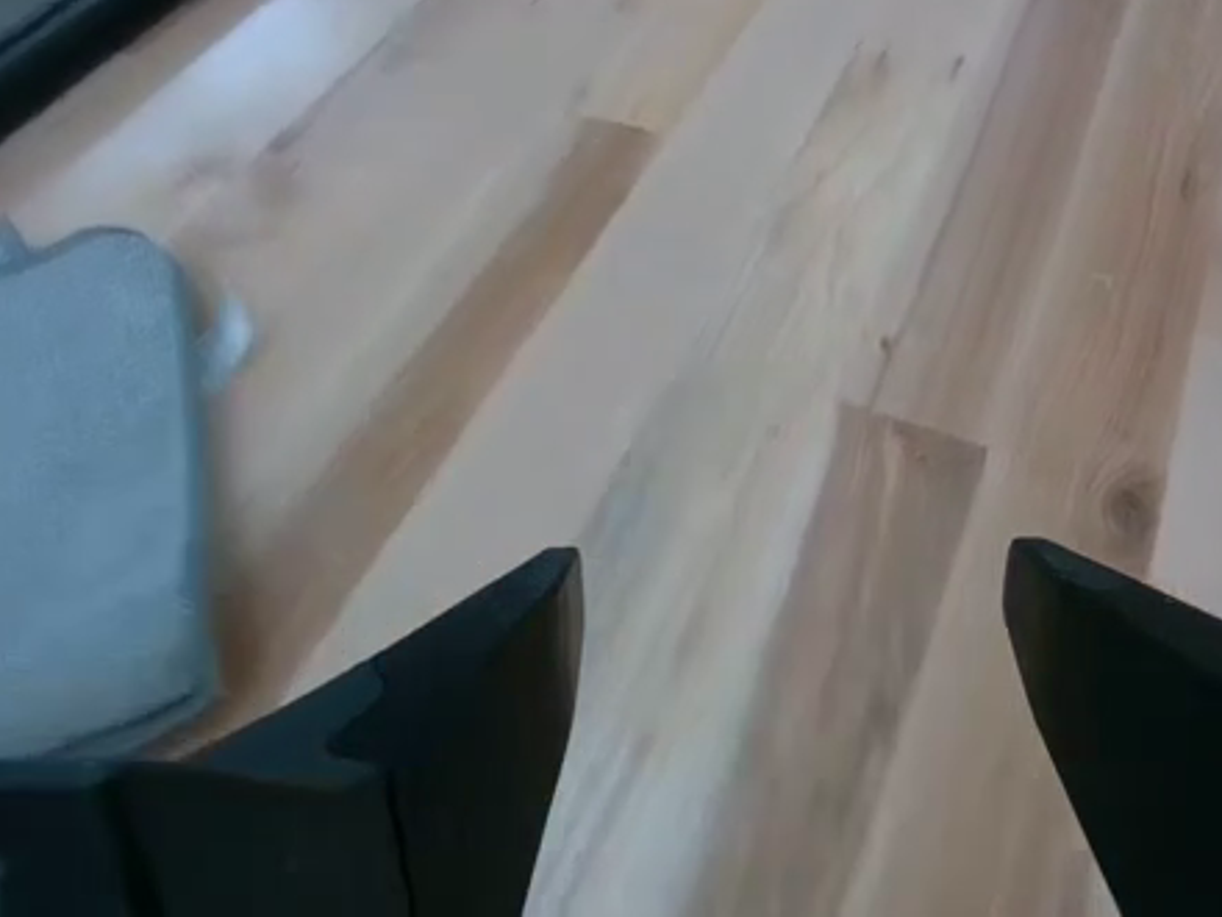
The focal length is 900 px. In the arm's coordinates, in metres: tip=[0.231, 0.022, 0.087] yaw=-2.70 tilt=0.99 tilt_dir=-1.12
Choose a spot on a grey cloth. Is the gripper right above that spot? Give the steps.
Grey cloth: pixel (9, 532)
Going straight down, the gripper lands at: (758, 797)
Error right in the image ≈ -0.178 m
Error up in the image ≈ 0.056 m
Image right, in the arm's axes = (cos(yaw), sin(yaw)) = (cos(-2.70), sin(-2.70)) = (-0.904, -0.427)
Image up, in the arm's axes = (-sin(yaw), cos(yaw)) = (0.427, -0.904)
Move = error right × image right + error up × image up = -0.178 × (-0.904, -0.427) + 0.056 × (0.427, -0.904) = (0.185, 0.025) m
Target = tip + move = (0.231, 0.022) + (0.185, 0.025) = (0.416, 0.047) m
Length of the move = √(0.185² + 0.025²) = 0.187 m
Lined up (within 0.02 m)? 0.187 ≥ 0.02, so no
